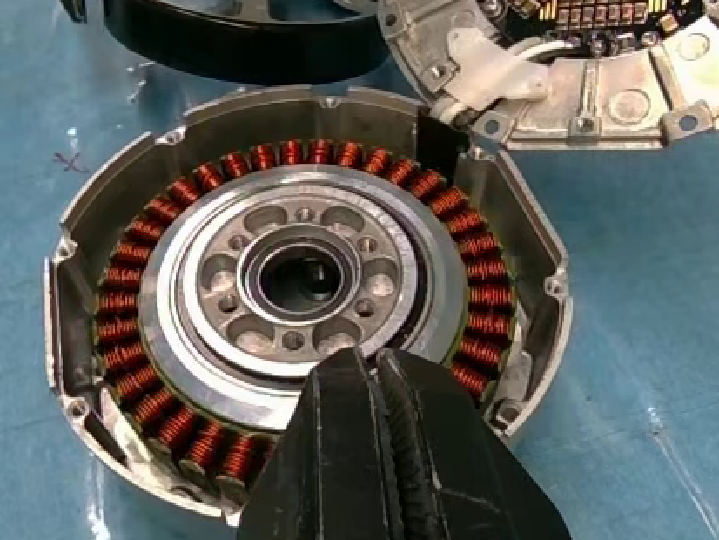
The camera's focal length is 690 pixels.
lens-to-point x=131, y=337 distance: 121 mm
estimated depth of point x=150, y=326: 119 mm
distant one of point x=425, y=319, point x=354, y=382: point x=425, y=319
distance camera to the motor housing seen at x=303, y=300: 129 mm
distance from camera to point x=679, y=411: 153 mm
